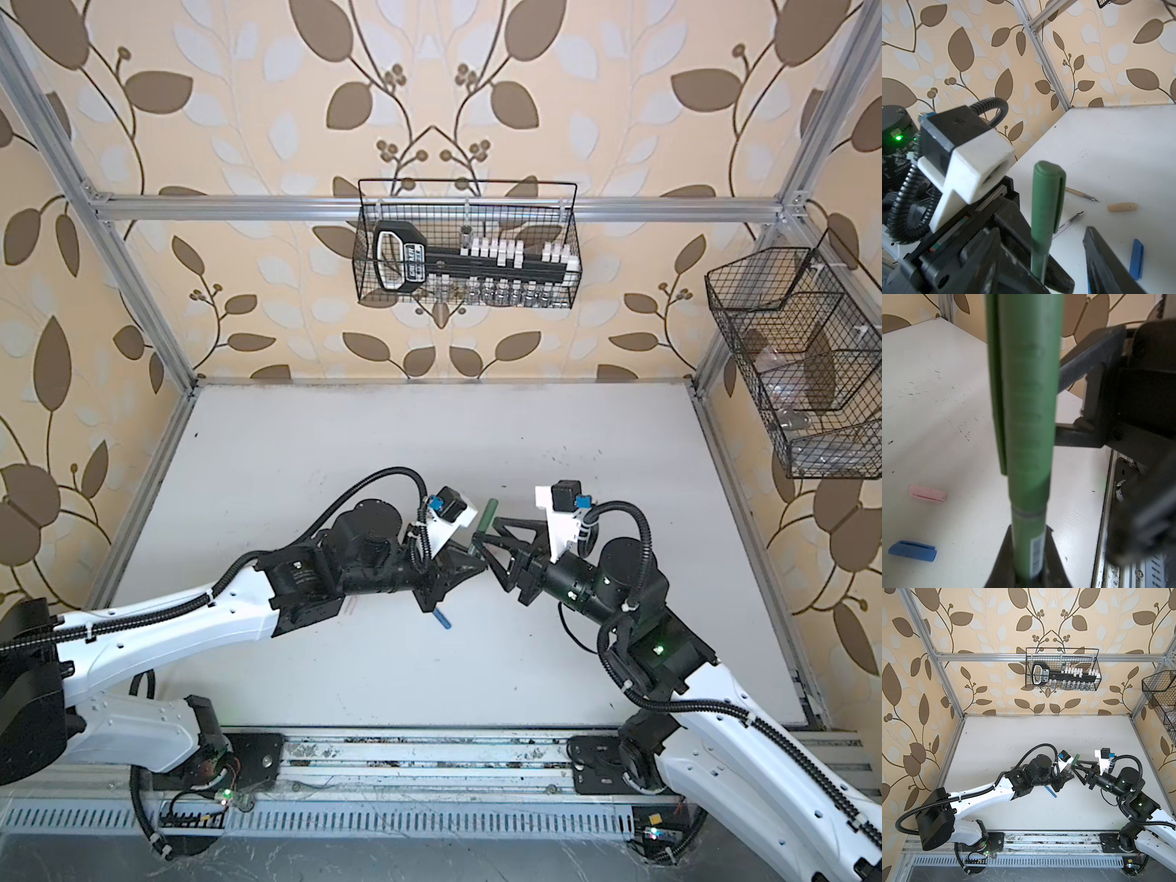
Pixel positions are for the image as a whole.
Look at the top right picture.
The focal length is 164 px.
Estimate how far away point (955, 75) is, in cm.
65.7
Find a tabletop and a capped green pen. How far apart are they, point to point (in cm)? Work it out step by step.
Tabletop: at (1158, 153), depth ≈ 41.5 cm
Capped green pen: at (1039, 256), depth ≈ 10.2 cm
Offset across the image ≈ 29.4 cm
Depth offset = 41.5 - 10.2 = 31.3 cm
Straight-line distance = √(offset across the image² + depth offset²) = √(29.4² + 31.3²) = 42.9 cm
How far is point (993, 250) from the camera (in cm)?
7.9
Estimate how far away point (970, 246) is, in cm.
11.6
